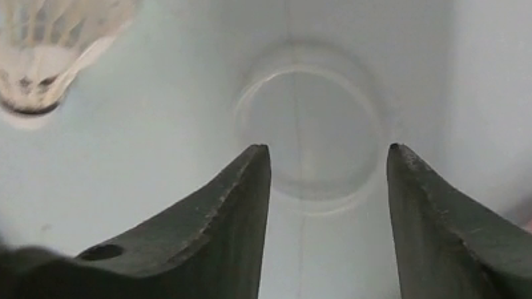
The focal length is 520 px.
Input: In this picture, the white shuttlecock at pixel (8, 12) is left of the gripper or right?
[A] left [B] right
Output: [A]
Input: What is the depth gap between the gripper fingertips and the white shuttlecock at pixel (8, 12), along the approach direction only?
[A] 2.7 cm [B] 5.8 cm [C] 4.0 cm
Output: [B]
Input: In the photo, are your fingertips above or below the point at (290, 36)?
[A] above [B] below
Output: [B]
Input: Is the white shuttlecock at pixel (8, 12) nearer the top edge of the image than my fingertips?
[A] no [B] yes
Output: [B]
